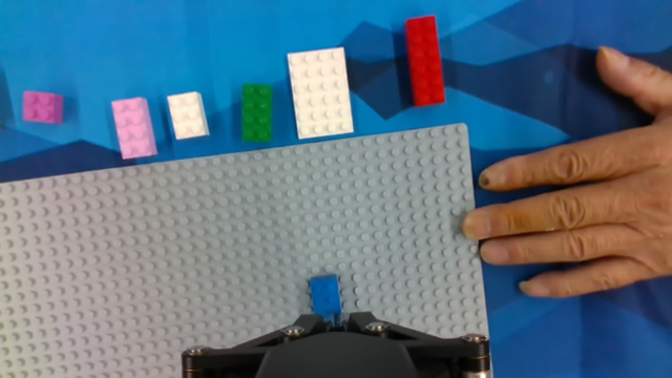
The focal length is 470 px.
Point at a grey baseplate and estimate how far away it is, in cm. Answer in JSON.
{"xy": [164, 255], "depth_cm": 28.1}
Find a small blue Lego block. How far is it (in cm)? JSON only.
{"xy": [326, 293], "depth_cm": 27.5}
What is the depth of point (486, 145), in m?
0.280
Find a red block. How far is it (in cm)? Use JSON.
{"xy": [425, 67], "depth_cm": 26.5}
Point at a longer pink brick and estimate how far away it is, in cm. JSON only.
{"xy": [133, 129], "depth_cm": 26.5}
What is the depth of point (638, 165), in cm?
24.4
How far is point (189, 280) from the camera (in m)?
0.282
